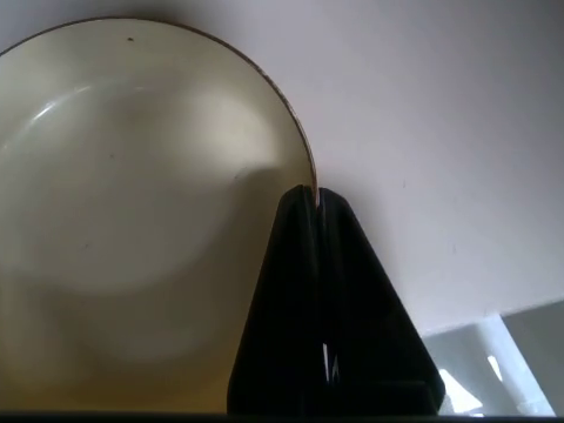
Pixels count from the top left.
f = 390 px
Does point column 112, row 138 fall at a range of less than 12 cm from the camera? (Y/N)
N.

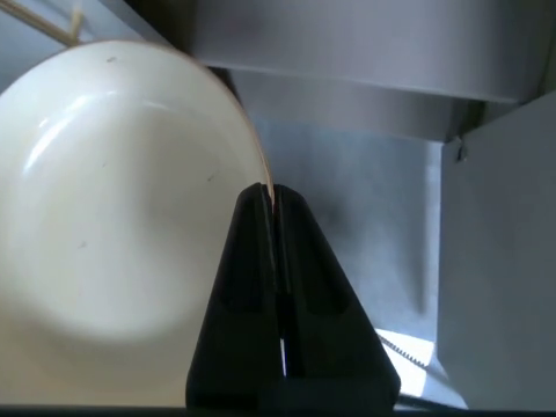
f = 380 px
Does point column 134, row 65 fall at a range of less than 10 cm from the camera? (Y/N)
N.

